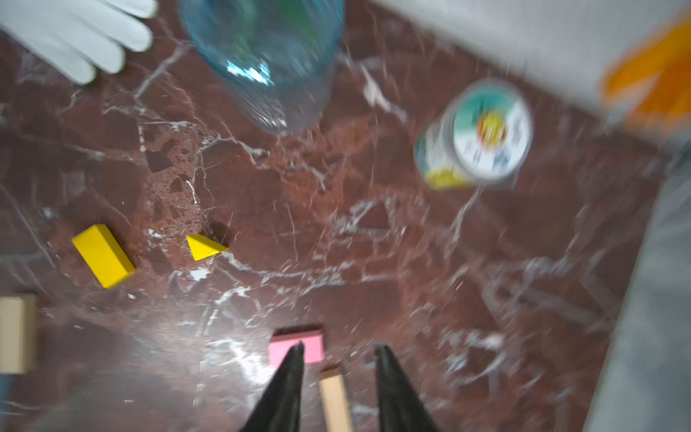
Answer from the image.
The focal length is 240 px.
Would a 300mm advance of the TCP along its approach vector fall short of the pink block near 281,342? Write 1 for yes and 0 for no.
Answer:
0
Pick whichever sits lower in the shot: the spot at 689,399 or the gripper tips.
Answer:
The spot at 689,399 is lower in the shot.
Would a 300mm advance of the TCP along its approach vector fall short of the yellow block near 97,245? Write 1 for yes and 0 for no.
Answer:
0
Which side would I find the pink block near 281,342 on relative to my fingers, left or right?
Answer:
The answer is left.
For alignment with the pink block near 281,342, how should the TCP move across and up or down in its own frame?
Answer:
In the end effector's frame, pointing the fingers straight at the pink block near 281,342 calls for a shift of 71mm to the left and 168mm down.
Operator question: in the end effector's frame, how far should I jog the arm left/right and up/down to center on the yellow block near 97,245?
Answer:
In the gripper frame, pointing the fingers straight at the yellow block near 97,245 calls for a shift of 267mm to the left and 57mm down.
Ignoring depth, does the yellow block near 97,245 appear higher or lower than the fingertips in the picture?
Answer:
In the picture, the yellow block near 97,245 appears higher than the fingertips.
